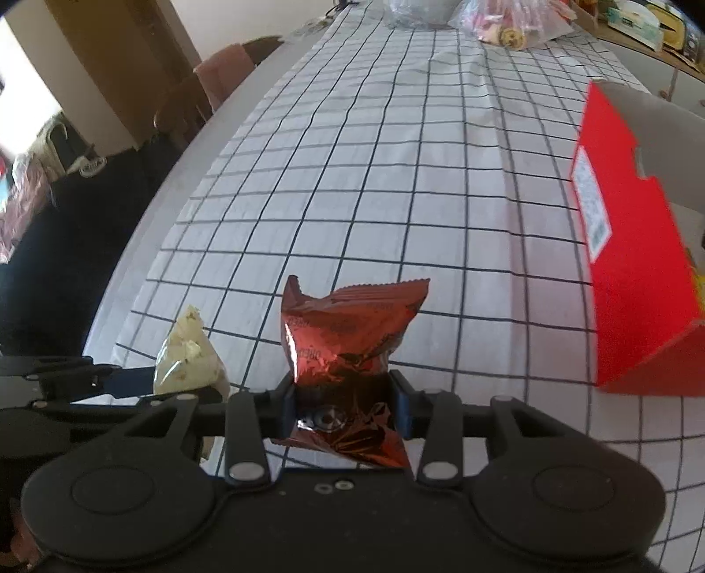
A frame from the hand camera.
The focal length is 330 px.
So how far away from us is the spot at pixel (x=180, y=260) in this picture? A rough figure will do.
30 centimetres.
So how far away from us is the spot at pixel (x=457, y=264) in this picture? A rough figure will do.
23 centimetres.
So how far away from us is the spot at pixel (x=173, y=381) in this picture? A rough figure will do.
15 centimetres.
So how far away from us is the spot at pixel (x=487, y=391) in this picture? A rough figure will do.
18 centimetres.
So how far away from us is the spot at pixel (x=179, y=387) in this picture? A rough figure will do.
15 centimetres.
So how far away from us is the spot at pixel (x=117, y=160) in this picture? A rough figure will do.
58 centimetres.
